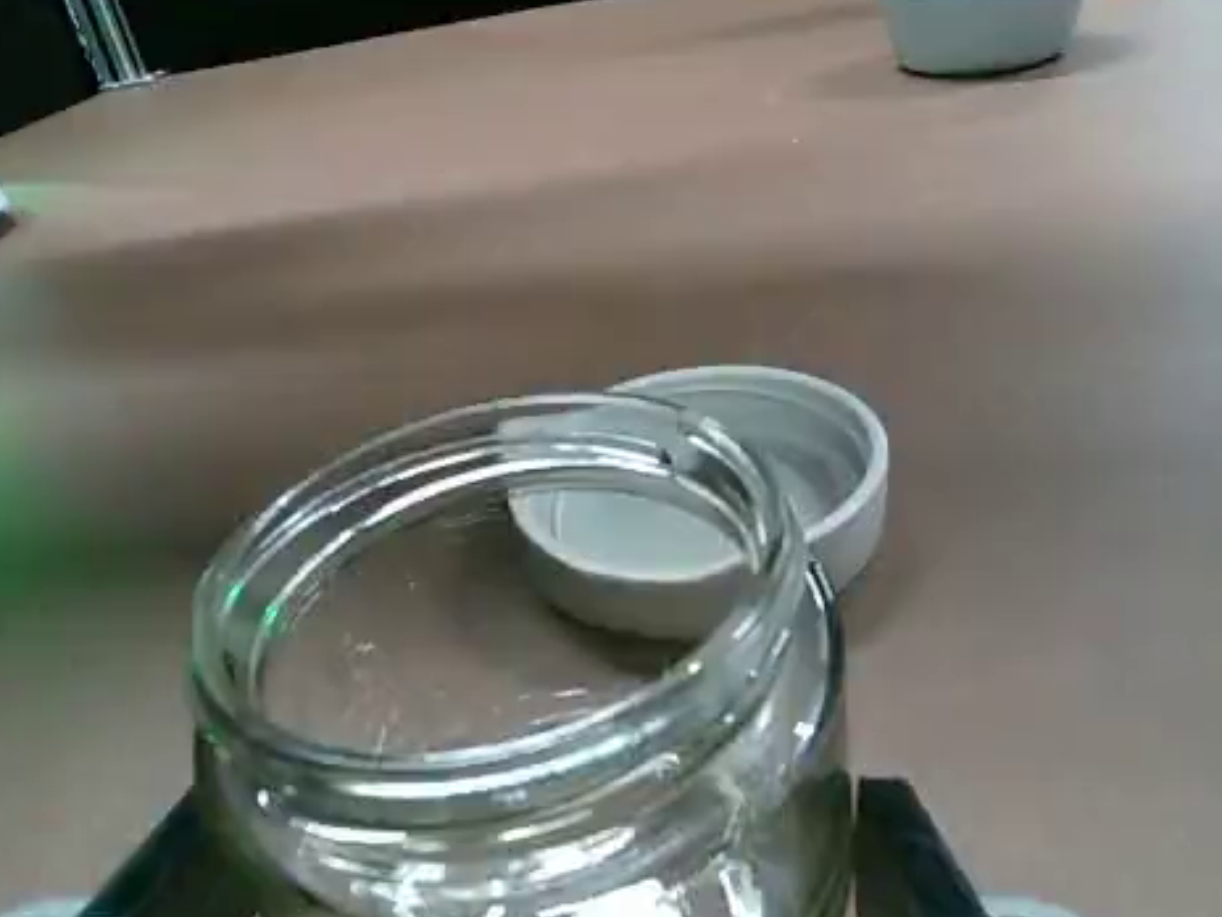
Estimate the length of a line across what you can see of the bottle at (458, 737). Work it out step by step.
Real span ≈ 8.4 cm
Opposite edges: (196, 754), (840, 714)
Span in the image = √((840 − 196)² + (754 − 714)²) = 645 px
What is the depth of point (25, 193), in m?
0.728
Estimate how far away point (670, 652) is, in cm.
19.8
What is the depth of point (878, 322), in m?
0.317
